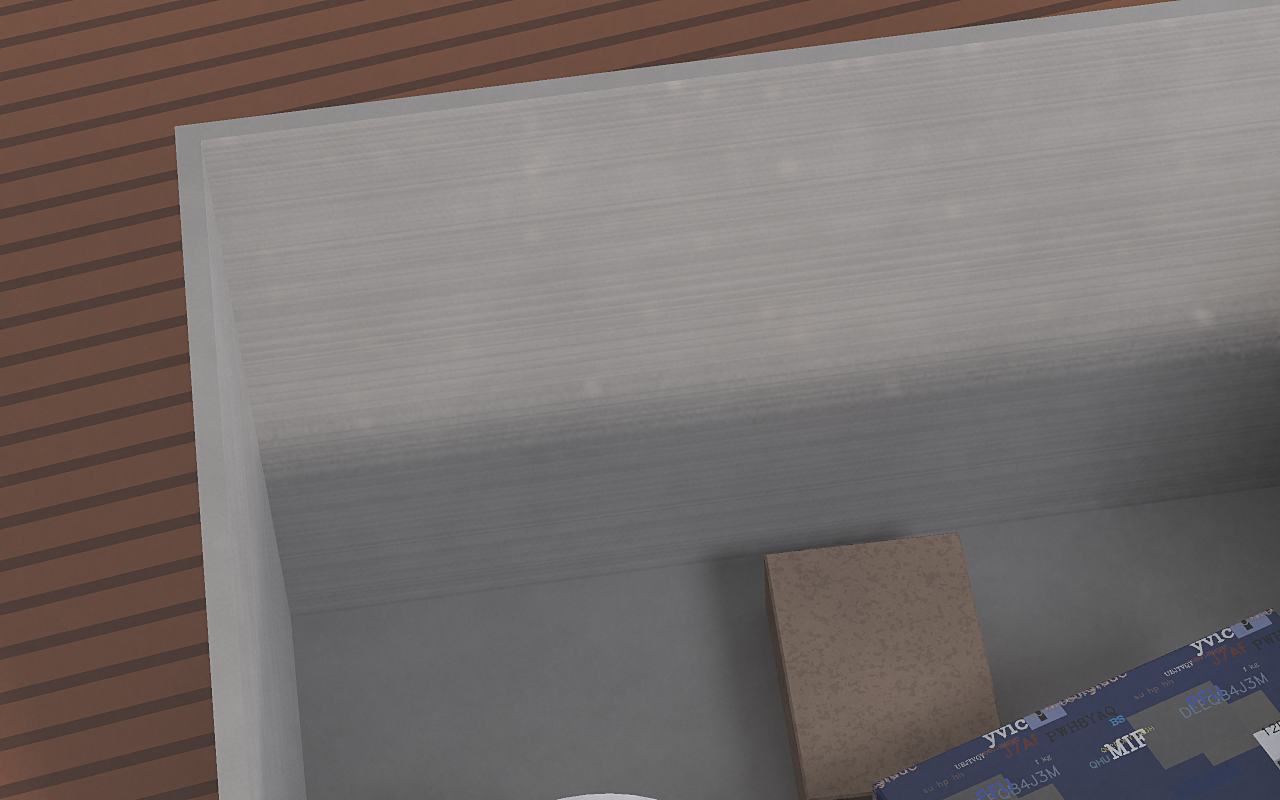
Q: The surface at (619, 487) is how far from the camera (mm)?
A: 1170 mm
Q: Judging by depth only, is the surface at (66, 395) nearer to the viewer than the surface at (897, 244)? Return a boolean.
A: false
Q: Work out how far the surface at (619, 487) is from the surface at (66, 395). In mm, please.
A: 223 mm
